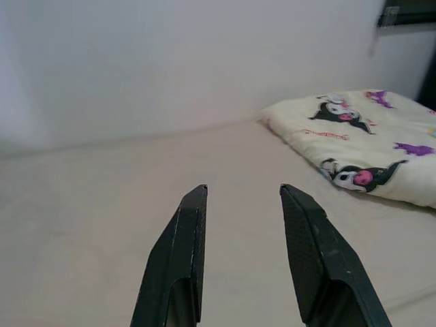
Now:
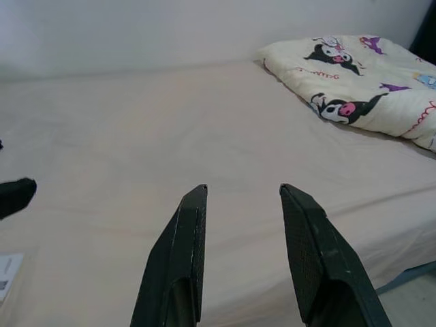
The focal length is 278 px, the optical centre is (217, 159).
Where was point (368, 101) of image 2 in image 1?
[385, 167]
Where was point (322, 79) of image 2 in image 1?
[331, 141]
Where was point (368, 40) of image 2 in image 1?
[374, 94]
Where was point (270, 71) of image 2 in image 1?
[275, 132]
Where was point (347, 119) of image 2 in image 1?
[363, 188]
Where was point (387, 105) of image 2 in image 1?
[408, 174]
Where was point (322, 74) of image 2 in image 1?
[330, 135]
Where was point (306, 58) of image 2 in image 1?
[311, 118]
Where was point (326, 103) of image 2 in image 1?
[338, 169]
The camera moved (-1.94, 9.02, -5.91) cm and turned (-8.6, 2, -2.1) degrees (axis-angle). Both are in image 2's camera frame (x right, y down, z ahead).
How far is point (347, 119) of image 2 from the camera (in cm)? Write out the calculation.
Match in image 1: (363, 188)
Lens distortion: small
With the camera's turn undone = (363, 188) rotated by (8.6, -2, 2.1) degrees = (350, 151)
Parallax in y = 151 − 119 = 32 px
Pixels from centre = 151 − 159 = -8 px
Depth = (focal length × move down − pixels from centre × move ahead) ÷ parallax = (278 × 9.02 − (-8) × (-5.91)) ÷ 32 = (2507.56 − 47.28) ÷ 32 = 2460.28 ÷ 32 = 76.9 cm
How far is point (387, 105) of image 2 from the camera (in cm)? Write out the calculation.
Match in image 1: (408, 174)
Lens distortion: small
With the camera's turn undone = (408, 174) rotated by (8.6, -2, 2.1) degrees = (394, 139)
Parallax in y = 139 − 105 = 34 px
Pixels from centre = 139 − 159 = -20 px
Depth = (focal length × move down − pixels from centre × move ahead) ÷ parallax = (278 × 9.02 − (-20) × (-5.91)) ÷ 34 = (2507.56 − 118.2) ÷ 34 = 2389.36 ÷ 34 = 70.3 cm
